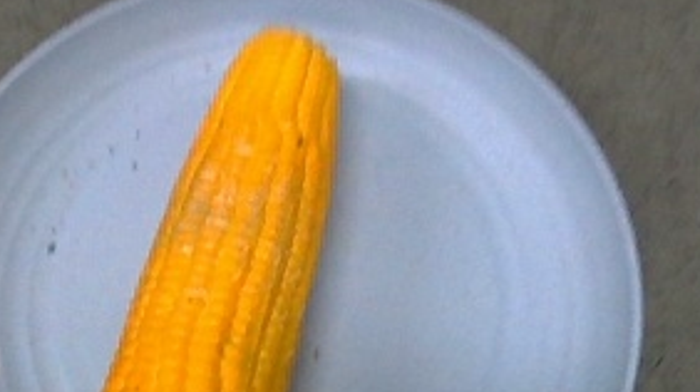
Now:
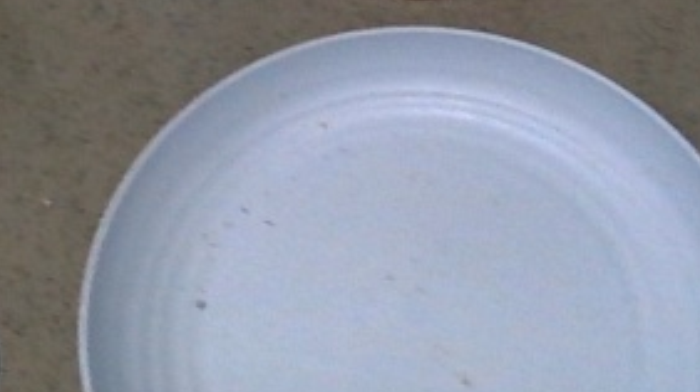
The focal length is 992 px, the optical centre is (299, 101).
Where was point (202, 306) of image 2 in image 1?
[52, 249]
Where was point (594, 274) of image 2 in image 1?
[468, 251]
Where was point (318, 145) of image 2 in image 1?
[198, 87]
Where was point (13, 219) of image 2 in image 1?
out of view
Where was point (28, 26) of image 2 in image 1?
out of view
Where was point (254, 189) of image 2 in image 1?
[123, 129]
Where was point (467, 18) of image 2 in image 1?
out of view
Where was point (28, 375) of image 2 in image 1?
out of view
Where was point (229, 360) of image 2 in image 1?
[72, 310]
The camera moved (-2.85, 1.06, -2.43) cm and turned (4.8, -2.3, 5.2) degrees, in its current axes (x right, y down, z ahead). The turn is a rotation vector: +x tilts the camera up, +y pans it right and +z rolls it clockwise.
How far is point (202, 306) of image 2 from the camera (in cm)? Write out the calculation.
In image 1: (52, 249)
Lens distortion: small
Without the rotation = (52, 249) rotated by (-4.8, 2.3, -5.2) degrees = (108, 354)
Disparity in x = 108 - 202 = -94 px
Pixels from centre = 108 - 299 = -191 px
Depth = (focal length · move right - pixels from centre · move ahead) / disparity = (992 · (-2.85) - (-191) · (-2.43)) / (-94) = (-2827.2 - 464.13) / (-94) = -3291.33 / (-94) = 35.0 cm
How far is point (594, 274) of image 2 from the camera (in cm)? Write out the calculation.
In image 1: (468, 251)
Lens distortion: small
Without the rotation = (468, 251) rotated by (-4.8, 2.3, -5.2) degrees = (529, 320)
Disparity in x = 529 - 594 = -65 px
Pixels from centre = 529 - 299 = 230 px
Depth = (focal length · move right - pixels from centre · move ahead) / disparity = (992 · (-2.85) - 230 · (-2.43)) / (-65) = (-2827.2 - (-558.9)) / (-65) = -2268.3 / (-65) = 34.9 cm
